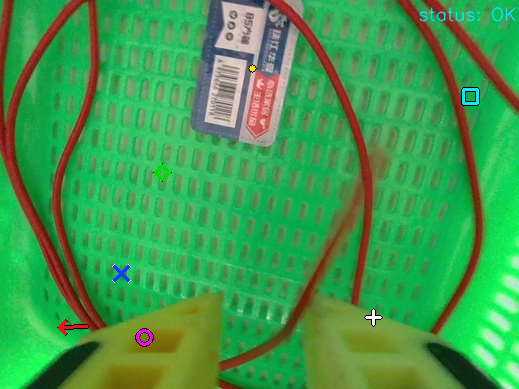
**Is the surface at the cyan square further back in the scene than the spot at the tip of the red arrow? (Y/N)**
N

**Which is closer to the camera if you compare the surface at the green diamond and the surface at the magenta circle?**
the surface at the magenta circle

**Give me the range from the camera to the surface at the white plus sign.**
75 mm

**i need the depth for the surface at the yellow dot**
120 mm

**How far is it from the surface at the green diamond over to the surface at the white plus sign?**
98 mm

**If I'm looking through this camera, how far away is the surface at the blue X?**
148 mm

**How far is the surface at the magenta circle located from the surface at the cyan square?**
129 mm

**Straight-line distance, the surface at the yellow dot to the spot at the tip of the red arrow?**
154 mm

